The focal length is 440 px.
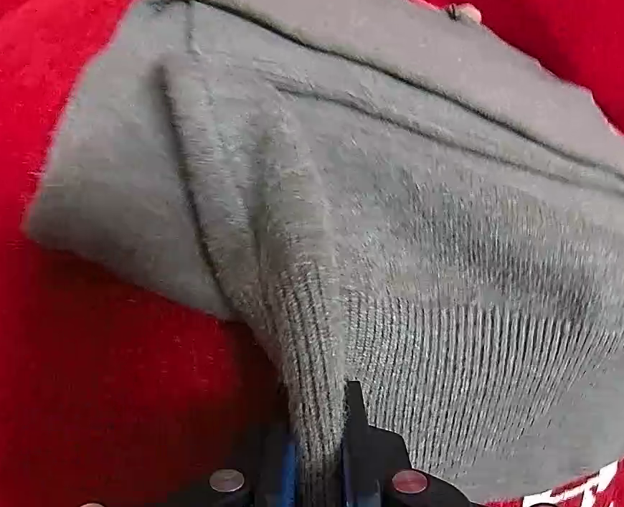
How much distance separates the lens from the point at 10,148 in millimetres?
132

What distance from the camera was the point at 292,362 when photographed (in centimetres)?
10.2

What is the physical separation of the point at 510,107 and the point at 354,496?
245 millimetres

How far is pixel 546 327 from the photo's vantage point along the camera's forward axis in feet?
0.45

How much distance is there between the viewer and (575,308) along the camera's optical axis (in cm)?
13.5

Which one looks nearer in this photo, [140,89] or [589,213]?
[140,89]

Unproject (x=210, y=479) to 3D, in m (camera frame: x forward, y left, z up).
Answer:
(0.075, 0.020, -0.043)

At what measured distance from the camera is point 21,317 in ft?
0.35

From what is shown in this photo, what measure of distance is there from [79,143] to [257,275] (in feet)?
0.25

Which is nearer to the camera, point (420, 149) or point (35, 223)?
point (35, 223)

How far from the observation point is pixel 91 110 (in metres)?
0.14

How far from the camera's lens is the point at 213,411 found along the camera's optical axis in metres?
0.12

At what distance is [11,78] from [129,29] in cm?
5.7

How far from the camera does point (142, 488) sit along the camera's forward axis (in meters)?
0.10

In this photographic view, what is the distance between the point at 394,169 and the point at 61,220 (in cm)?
11.5

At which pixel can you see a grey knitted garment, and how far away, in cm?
[386, 192], 15.2 cm

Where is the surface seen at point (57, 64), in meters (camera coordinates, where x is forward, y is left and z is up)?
(0.160, 0.113, 0.085)

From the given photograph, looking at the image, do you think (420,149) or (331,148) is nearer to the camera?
(331,148)
